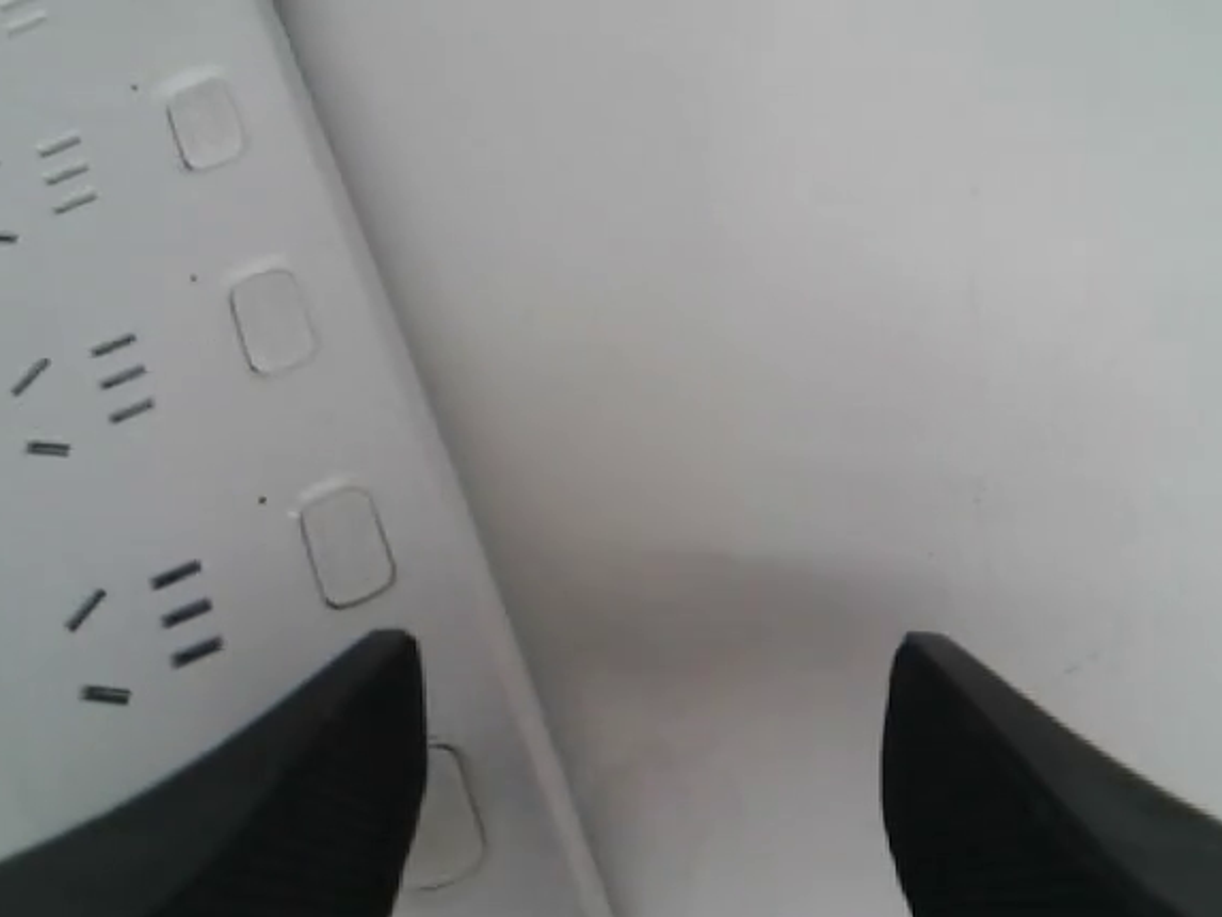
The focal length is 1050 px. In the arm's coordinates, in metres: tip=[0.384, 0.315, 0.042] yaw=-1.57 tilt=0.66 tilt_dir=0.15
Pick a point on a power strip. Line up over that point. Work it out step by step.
Power strip: pixel (207, 485)
Going straight down, the gripper lands at: (678, 769)
Error right in the image ≈ -0.072 m
Error up in the image ≈ 0.042 m
Image right, in the arm's axes = (cos(yaw), sin(yaw)) = (cos(-1.57), sin(-1.57)) = (0.001, -1.000)
Image up, in the arm's axes = (-sin(yaw), cos(yaw)) = (1.000, 0.001)
Move = error right · image right + error up · image up = -0.072 · (0.001, -1.000) + 0.042 · (1.000, 0.001) = (0.042, 0.072) m
New position = tip + move = (0.384, 0.315) + (0.042, 0.072) = (0.426, 0.387) m
Distance to move = √(0.042² + 0.072²) = 0.083 m
Lined up before the move (within 0.02 m)? 0.083 ≥ 0.02, so no
